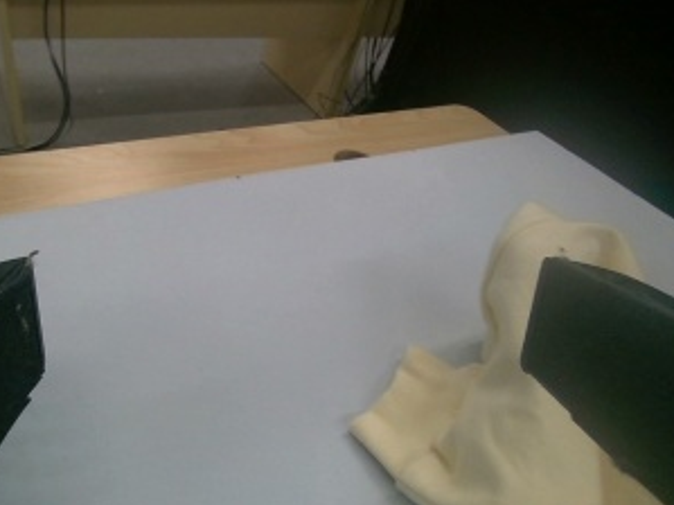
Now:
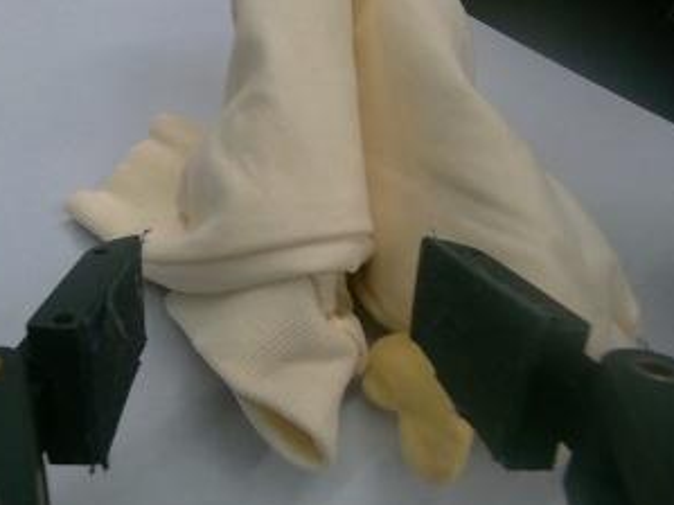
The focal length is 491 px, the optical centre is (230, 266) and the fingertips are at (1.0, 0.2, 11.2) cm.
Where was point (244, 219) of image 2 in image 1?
out of view
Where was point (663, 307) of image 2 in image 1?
out of view
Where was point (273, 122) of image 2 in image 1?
[538, 437]
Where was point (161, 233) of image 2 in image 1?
[426, 470]
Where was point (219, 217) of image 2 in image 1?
[494, 496]
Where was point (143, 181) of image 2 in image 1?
[401, 409]
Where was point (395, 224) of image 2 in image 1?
out of view
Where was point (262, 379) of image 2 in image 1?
out of view
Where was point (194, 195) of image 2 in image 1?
[464, 461]
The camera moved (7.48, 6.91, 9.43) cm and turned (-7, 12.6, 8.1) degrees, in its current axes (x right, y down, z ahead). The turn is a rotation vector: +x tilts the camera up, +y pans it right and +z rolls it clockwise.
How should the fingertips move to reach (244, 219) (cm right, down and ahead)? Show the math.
In image 1: out of view, so can't triangulate
Estimated depth ≈ 13.3 cm
Right of the camera = (x - centre x) · depth / focal length = (244 - 230) · 13.3 / 491 = 0.4 cm
Down from the camera = (y - centre y) · depth / focal length = (219 - 266) · 13.3 / 491 = -1.3 cm
Offset = (right, down, depth) - fingertips = (0.4, -1.3, 13.3) - (1.0, 0.2, 11.2) = (-0.6, -1.5, 2.1) cm
If I closed now, would that point be between the fingertips? no
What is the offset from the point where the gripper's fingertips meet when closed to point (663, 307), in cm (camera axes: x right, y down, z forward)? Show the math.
In image 1: out of view, so can't triangulate
Estimated depth ≈ 23.0 cm
Right of the camera ≈ 20.6 cm
Down from the camera ≈ 2.0 cm
Offset = (right, down, depth) - fingertips = (20.6, 2.0, 23.0) - (1.0, 0.2, 11.2) = (19.6, 1.8, 11.8) cm
If I closed now, would that point be between the fingertips? no
